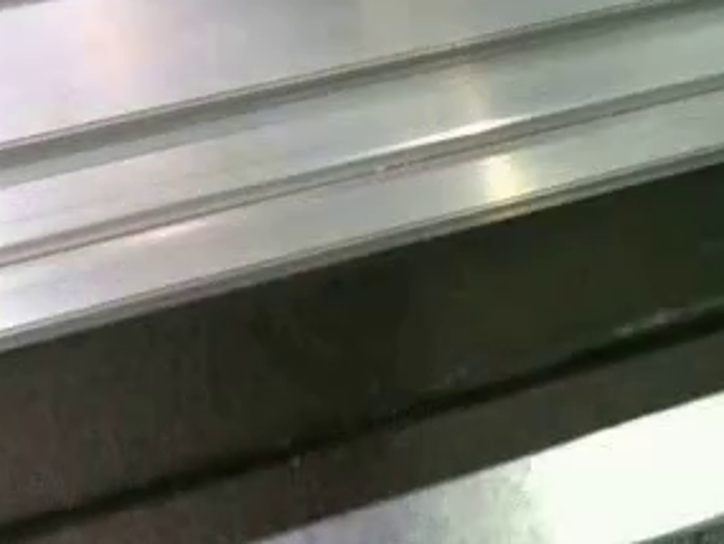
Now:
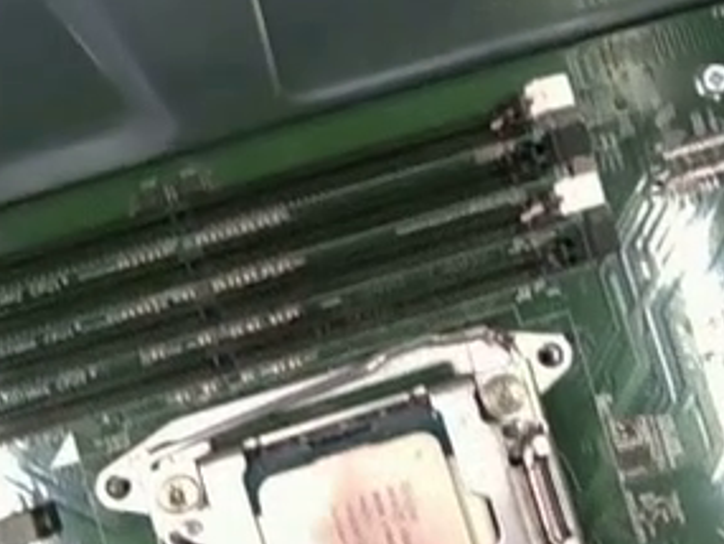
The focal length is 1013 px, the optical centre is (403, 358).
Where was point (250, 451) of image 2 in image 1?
out of view
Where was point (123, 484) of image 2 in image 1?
out of view
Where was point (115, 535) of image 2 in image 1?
out of view
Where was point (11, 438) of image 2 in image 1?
out of view
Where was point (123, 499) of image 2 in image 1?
out of view
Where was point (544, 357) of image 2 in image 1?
out of view
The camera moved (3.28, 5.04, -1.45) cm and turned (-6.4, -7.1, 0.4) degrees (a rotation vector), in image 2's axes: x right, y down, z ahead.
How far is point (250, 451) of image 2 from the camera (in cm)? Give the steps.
Same point in image 1: out of view, so can't triangulate
Depth by eye ≈ 20.6 cm
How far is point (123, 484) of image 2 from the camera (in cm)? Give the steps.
Same point in image 1: out of view, so can't triangulate
Depth by eye ≈ 21.1 cm
